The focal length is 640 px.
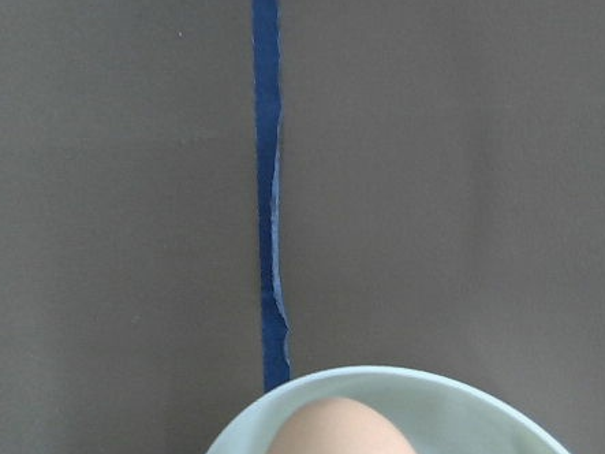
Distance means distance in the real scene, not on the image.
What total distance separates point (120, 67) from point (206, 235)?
0.237 ft

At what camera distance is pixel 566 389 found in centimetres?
19.3

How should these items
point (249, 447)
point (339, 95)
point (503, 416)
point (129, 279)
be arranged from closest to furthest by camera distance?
point (503, 416), point (249, 447), point (339, 95), point (129, 279)

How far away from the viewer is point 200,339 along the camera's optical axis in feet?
0.754

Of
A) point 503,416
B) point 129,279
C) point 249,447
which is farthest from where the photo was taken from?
point 129,279

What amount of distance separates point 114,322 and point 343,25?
0.137 meters

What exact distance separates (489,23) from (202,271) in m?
0.127

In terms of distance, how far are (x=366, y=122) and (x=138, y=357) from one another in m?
0.120

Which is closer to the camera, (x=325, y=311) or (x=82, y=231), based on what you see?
(x=325, y=311)

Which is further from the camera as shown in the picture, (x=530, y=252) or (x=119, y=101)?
(x=119, y=101)

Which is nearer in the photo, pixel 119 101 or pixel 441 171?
pixel 441 171

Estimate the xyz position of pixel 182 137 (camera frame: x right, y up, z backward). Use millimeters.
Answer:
(-44, 33, -232)

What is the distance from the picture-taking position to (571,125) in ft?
0.630

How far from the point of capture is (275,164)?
22.1 cm

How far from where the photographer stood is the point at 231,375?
0.226m

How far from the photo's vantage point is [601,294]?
0.190 metres

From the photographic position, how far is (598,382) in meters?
0.190

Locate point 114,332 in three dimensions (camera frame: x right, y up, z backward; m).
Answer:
(-0.071, -0.040, -0.241)

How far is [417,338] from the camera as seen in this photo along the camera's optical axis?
20.6 centimetres

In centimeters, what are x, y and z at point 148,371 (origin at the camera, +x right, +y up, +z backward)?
(-5.7, -5.4, -23.7)

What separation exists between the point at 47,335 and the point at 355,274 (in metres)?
0.127

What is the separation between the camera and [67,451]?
0.247 metres

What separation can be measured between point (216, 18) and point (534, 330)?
151 mm
